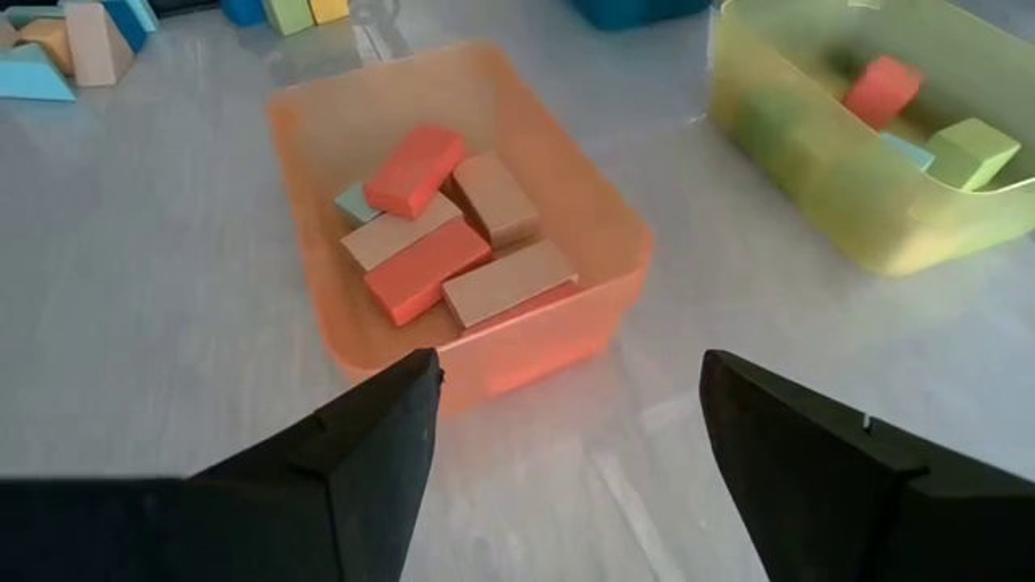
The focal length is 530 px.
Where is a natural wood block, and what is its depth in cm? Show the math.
Location: (529, 272)
Edge pixels: (450, 308), (565, 257)
Apparent size = √((565 − 450)² + (308 − 257)²) = 126 px
Physical size ≈ 6.2 cm
Distance = focal length × physical size / apparent size = 530 × 6.2 / 126 = 26.1 cm
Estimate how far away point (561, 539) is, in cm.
20.1
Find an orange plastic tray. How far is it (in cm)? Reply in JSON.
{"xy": [343, 115], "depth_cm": 28.6}
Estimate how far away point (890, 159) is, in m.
0.235
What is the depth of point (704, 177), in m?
0.323
